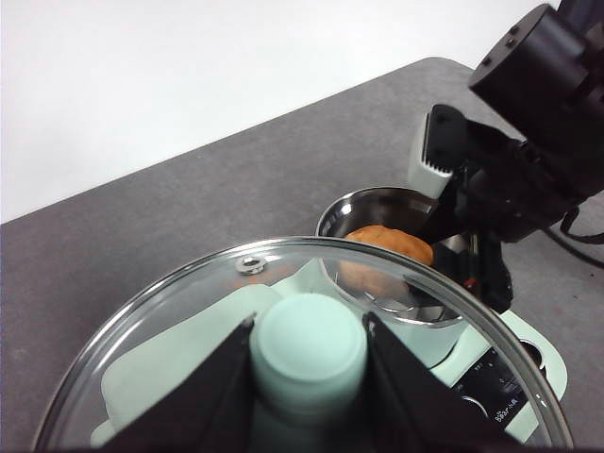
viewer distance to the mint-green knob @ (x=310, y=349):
105 millimetres
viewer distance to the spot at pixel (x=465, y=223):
327 millimetres
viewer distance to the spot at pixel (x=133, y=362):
155 millimetres
